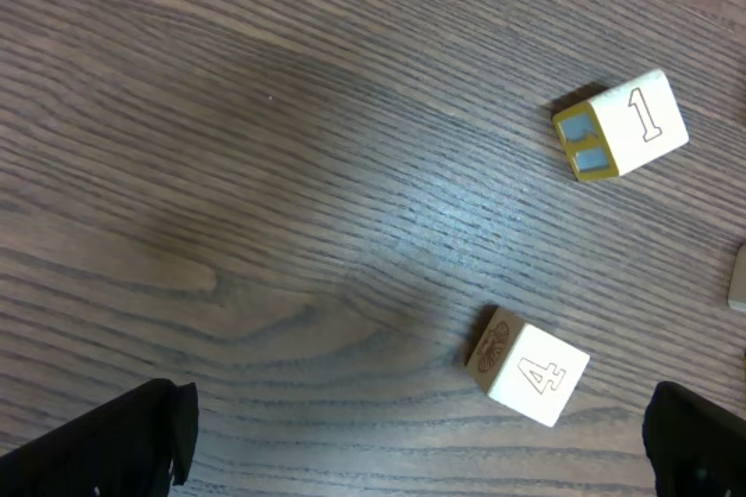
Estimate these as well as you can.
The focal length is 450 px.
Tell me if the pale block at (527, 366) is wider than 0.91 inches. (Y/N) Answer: Y
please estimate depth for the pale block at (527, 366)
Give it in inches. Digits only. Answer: 6.4
